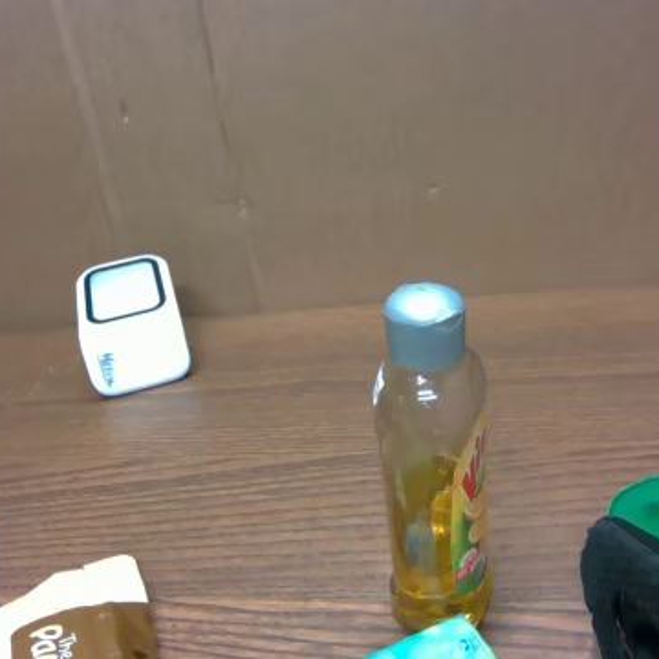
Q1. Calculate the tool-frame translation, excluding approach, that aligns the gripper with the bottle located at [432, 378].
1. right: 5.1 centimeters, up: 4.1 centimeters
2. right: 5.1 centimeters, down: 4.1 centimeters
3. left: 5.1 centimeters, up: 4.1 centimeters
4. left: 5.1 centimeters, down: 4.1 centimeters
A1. 2.

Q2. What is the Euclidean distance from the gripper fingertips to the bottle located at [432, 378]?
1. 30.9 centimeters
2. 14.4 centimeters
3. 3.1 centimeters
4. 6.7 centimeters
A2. 2.

